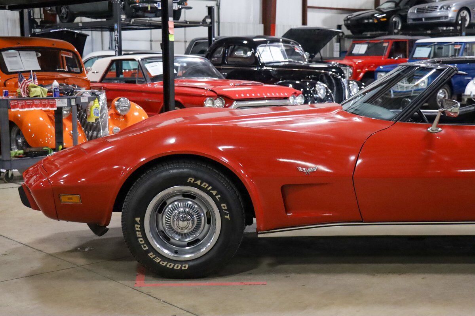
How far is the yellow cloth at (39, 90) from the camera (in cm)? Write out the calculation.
Opposite edges: (28, 90), (47, 90)
Real size ≈ 20.5 cm
Apparent size = 47 - 28 = 19 px
Focal length ≈ 560 px
Distance = focal length * real size / apparent size = 560 * 20.5 / 19 = 604.2 cm
